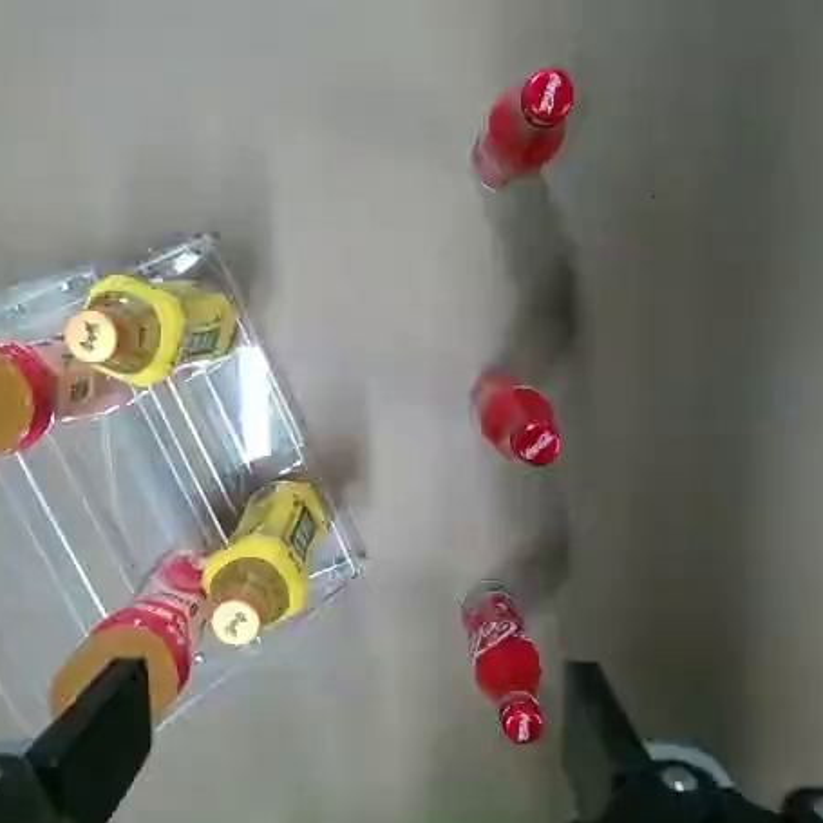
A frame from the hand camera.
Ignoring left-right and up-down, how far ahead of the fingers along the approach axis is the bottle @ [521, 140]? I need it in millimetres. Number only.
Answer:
298
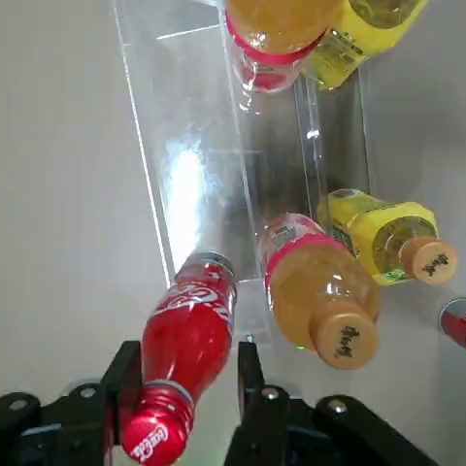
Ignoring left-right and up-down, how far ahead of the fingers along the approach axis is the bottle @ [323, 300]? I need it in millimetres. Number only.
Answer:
46
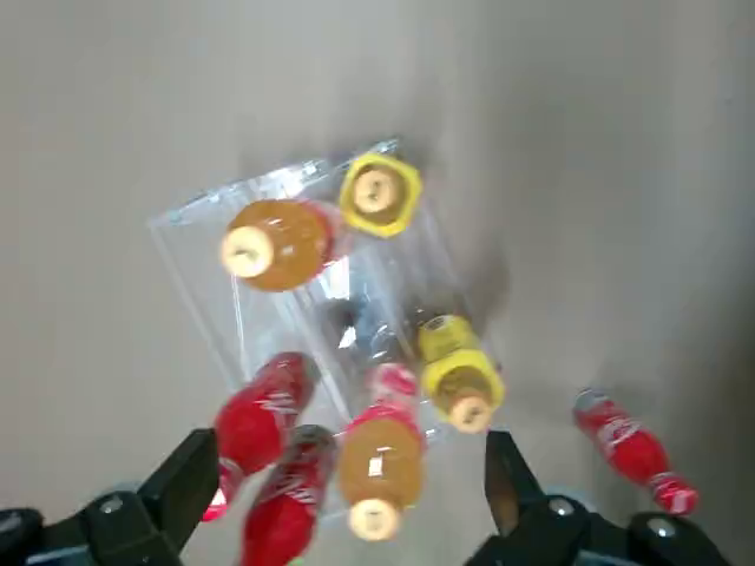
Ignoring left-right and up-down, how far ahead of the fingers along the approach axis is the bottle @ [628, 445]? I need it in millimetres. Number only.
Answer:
278
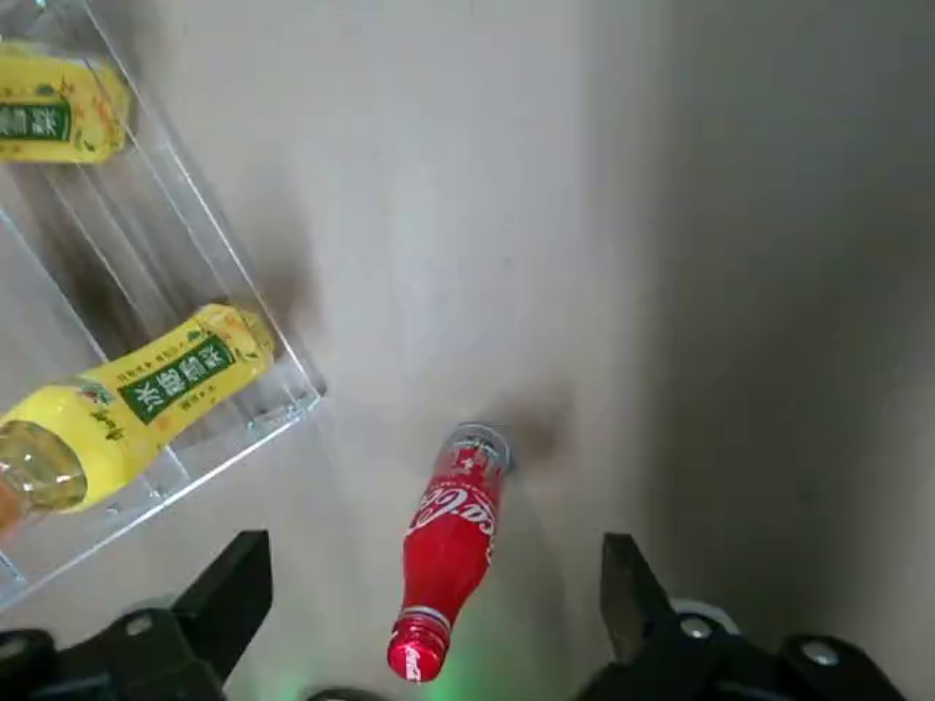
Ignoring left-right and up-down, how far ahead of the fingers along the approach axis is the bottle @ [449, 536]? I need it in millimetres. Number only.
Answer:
151
